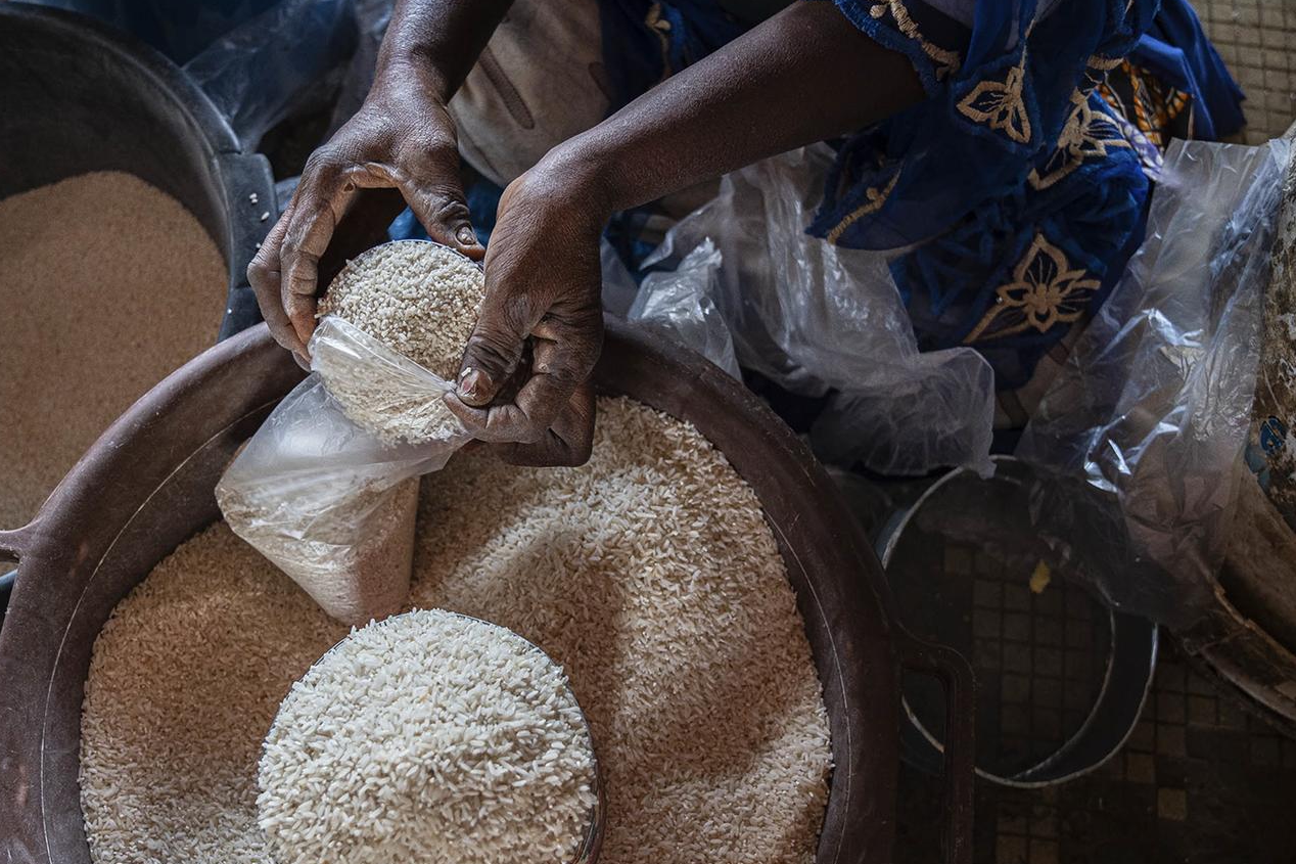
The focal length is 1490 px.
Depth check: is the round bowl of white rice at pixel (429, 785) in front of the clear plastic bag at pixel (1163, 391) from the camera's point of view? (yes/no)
yes

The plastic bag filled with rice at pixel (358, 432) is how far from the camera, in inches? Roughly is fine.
It's roughly 28 inches from the lens.

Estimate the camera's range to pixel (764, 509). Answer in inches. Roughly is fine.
The camera is 29 inches from pixel (764, 509).

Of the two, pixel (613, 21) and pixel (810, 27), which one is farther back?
It would be pixel (613, 21).

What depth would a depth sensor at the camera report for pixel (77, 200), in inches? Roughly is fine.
41 inches or so.

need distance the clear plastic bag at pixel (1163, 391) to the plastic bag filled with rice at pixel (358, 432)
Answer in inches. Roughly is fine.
I get 18 inches.

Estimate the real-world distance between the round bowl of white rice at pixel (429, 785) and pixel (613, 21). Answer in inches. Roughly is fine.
The distance is about 18 inches.

